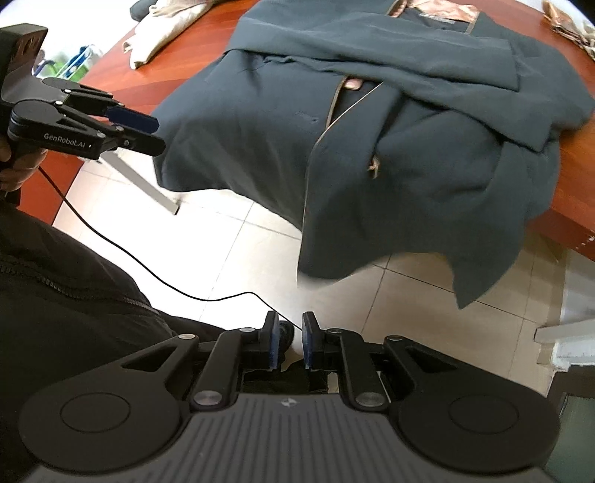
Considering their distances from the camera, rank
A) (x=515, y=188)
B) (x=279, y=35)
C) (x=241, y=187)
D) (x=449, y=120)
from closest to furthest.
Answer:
1. (x=515, y=188)
2. (x=449, y=120)
3. (x=279, y=35)
4. (x=241, y=187)

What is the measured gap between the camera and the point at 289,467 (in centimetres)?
3.6

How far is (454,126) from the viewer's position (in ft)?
0.60

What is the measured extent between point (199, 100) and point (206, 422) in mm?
349

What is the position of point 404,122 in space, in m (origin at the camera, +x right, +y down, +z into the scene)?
(0.102, -0.111, 0.208)

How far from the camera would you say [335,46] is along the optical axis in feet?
0.79

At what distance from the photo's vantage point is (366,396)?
5.5 cm

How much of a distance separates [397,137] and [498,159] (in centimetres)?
9.0

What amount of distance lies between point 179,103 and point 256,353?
0.35m

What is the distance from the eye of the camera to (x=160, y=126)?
339 millimetres

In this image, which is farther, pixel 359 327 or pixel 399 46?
pixel 359 327

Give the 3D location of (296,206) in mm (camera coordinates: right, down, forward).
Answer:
(12, -57, 357)

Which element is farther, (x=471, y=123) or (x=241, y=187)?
(x=241, y=187)

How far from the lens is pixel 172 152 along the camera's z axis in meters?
0.39

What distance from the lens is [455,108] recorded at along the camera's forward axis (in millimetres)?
184

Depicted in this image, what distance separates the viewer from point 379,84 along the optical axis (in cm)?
22.9

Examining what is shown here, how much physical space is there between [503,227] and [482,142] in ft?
0.24

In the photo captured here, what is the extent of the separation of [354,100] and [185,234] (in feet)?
3.74

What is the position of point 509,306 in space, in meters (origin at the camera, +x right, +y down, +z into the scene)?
(0.809, 0.204, 0.753)

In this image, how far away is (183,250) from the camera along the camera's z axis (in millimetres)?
1213

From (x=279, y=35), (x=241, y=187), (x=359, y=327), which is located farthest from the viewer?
(x=359, y=327)

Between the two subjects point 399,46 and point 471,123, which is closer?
point 471,123

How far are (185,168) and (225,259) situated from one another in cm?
75.1
